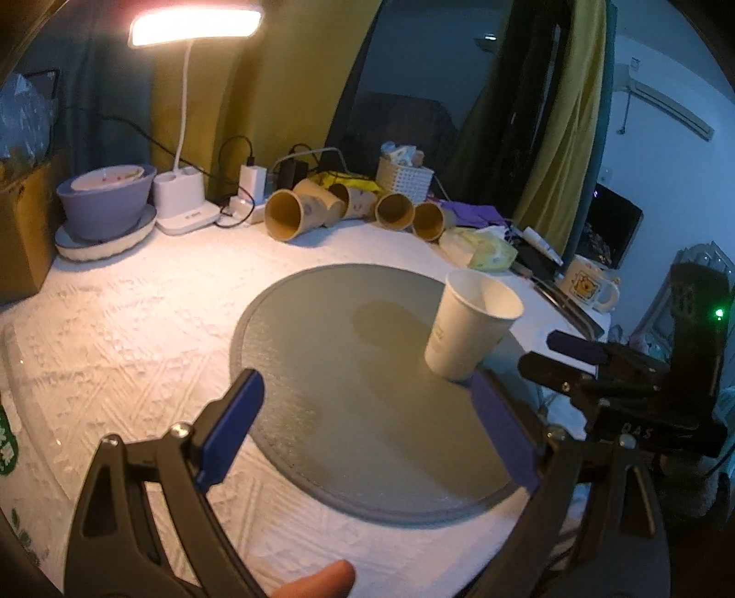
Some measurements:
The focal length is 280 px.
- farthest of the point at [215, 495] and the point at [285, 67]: point at [285, 67]
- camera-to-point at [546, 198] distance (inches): 37.4
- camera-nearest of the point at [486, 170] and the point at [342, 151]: point at [342, 151]
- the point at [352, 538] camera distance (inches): 4.6
